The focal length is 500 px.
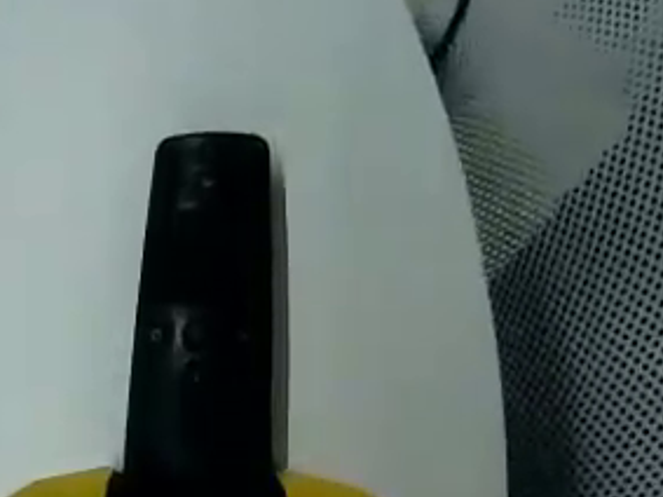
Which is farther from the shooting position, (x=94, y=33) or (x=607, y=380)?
(x=94, y=33)

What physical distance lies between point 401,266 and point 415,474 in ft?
0.214

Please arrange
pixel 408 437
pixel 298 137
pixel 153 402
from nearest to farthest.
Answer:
pixel 153 402 < pixel 408 437 < pixel 298 137

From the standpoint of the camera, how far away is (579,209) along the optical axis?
15.6cm

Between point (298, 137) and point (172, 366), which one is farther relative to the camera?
point (298, 137)

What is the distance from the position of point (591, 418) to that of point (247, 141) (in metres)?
0.143

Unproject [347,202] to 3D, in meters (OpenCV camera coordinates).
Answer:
(0.006, -0.015, 0.166)

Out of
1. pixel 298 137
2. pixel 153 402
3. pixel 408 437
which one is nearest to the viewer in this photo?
pixel 153 402

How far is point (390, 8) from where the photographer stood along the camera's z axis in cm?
22.0

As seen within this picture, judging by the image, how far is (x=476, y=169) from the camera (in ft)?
0.638

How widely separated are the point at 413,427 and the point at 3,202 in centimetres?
15.2

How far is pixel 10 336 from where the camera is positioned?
12.4 centimetres

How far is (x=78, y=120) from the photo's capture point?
0.526 feet

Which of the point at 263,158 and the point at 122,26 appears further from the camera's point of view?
the point at 122,26

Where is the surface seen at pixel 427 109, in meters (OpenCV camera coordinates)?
(0.041, -0.055, 0.193)

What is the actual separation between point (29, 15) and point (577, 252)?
25.1 cm

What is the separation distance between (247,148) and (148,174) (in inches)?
1.60

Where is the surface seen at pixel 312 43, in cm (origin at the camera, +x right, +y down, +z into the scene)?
(-0.5, -8.6, 19.8)

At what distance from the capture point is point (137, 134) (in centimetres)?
16.2

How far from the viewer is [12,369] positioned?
0.120 meters

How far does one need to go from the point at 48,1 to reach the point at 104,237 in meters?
0.138

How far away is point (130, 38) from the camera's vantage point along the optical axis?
183 millimetres

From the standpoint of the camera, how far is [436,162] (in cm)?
18.0
